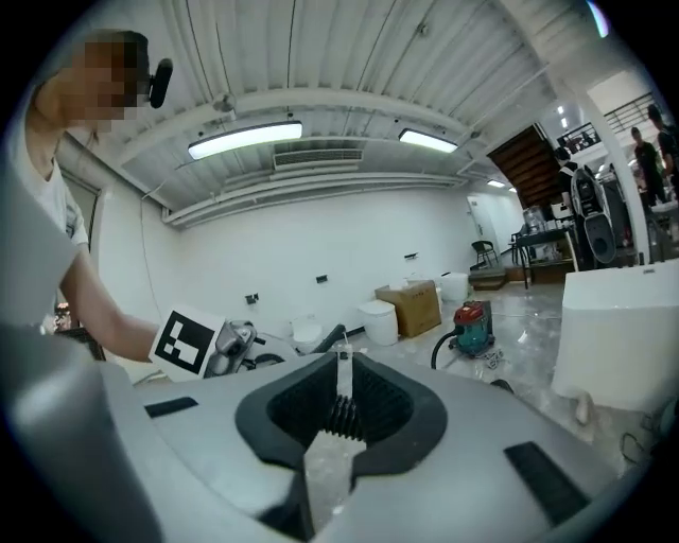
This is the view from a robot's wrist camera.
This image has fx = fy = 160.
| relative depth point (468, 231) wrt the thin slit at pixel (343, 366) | 1.83 metres. |
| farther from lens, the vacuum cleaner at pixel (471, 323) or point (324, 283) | Point (324, 283). |
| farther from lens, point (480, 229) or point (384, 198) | Point (480, 229). |
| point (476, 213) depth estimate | 3.76 metres. |
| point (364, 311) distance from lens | 2.18 metres. |
